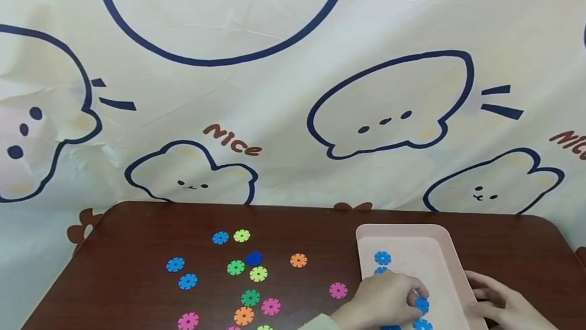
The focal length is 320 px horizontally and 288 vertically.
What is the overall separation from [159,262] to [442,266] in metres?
0.538

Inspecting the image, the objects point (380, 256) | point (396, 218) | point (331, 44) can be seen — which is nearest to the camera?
point (331, 44)

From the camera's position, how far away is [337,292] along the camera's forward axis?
550 millimetres

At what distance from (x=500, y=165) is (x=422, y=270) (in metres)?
0.269

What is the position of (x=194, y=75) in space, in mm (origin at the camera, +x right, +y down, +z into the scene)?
(-135, -137, 459)

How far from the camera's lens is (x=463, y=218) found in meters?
0.688

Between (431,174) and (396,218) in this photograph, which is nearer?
(431,174)

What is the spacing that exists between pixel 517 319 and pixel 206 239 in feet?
1.806

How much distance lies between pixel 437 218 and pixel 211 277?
0.500 metres

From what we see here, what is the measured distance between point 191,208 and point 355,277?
38.8 cm

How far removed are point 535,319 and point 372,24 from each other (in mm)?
499

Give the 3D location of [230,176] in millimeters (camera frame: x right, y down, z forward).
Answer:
(-122, 25, 639)

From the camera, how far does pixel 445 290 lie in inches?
21.50

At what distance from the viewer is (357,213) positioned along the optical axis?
0.708 metres

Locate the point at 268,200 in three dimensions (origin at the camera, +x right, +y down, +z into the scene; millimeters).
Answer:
(-55, 90, 717)

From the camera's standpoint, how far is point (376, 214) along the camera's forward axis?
707 millimetres

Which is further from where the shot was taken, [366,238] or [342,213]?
[342,213]

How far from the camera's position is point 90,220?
2.218 feet

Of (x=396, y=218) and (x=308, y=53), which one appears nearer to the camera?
(x=308, y=53)

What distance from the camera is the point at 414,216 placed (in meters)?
0.699

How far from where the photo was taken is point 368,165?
62.7cm

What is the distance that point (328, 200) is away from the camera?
704 mm

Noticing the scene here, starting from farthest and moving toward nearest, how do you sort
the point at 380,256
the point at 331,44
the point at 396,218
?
the point at 396,218, the point at 380,256, the point at 331,44
